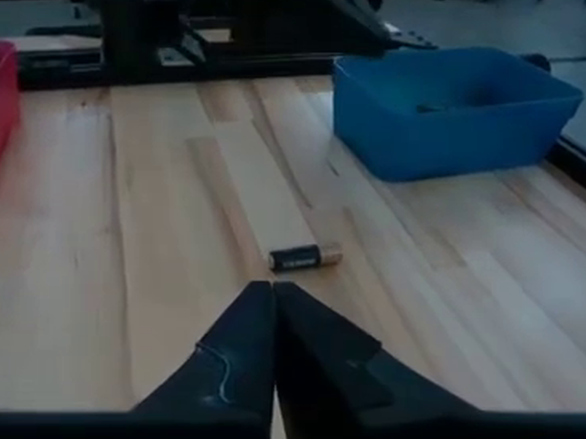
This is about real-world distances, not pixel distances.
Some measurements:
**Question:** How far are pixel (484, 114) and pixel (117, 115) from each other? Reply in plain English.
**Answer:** Around 33.5 centimeters.

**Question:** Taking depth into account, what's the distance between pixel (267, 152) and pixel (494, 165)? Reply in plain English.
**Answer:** ~19.9 centimeters

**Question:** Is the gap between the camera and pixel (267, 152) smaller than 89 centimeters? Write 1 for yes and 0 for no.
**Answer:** 1

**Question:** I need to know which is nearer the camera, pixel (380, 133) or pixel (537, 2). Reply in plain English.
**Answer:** pixel (380, 133)

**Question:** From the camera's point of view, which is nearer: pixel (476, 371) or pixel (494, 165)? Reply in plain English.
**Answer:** pixel (476, 371)

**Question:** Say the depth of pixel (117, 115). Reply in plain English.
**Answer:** Roughly 50.1 centimeters.

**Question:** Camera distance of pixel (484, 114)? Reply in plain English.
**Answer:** 43.9 centimeters.

